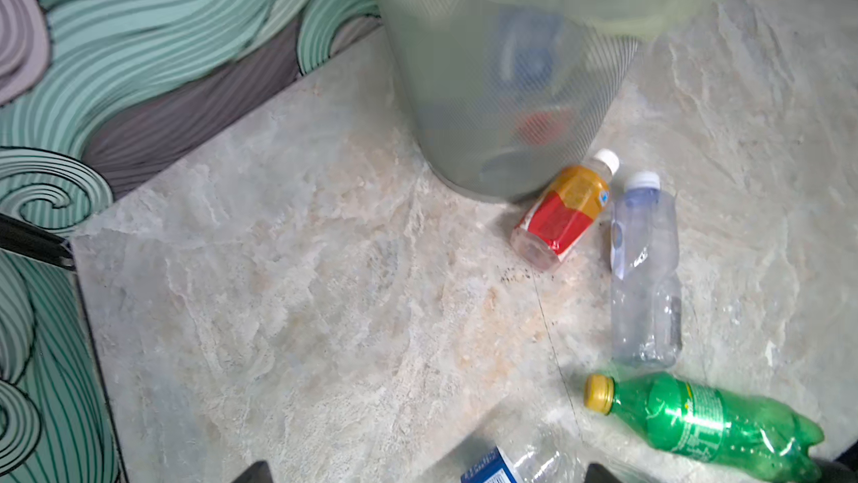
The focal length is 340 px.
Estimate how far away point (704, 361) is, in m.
0.327
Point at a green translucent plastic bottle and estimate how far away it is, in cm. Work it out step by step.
Position in the image: (713, 426)
Opposite edges: (694, 458), (715, 389)
Apparent size = √((715 − 694)² + (458 − 389)²) = 72 px
Actual size ≈ 5.6 cm
Depth = focal length × actual size / apparent size = 340 × 5.6 / 72 = 26.4 cm
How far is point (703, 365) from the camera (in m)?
0.326
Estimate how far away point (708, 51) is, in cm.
42.7
